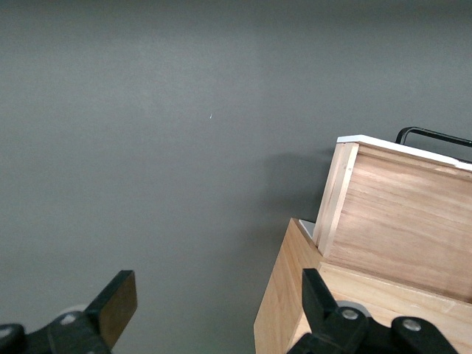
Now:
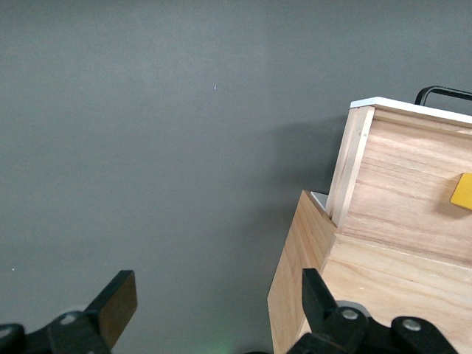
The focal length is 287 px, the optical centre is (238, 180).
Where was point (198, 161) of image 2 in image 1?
[191, 185]
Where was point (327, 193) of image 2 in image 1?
[314, 222]
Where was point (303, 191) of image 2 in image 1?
[291, 219]
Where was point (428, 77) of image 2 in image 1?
[408, 118]
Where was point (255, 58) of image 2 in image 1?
[250, 92]
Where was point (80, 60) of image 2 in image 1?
[82, 85]
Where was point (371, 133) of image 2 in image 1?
[356, 167]
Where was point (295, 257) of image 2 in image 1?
[282, 284]
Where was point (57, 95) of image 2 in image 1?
[57, 116]
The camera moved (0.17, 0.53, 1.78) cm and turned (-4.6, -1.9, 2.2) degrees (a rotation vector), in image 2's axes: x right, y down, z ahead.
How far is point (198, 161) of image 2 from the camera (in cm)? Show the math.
Match in image 1: (191, 185)
Lens distortion: small
Corrected for the turn = (191, 185) rotated by (4.6, 1.9, -2.2) degrees = (200, 164)
Disparity in y = 164 - 161 = 3 px, too small to triangulate
Depth ≈ 54.8 cm
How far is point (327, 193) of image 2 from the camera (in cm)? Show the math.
Match in image 1: (314, 222)
Lens distortion: small
Corrected for the turn = (314, 222) rotated by (4.6, 1.9, -2.2) degrees = (325, 196)
Disparity in y = 196 - 193 = 3 px, too small to triangulate
Depth ≈ 56.0 cm
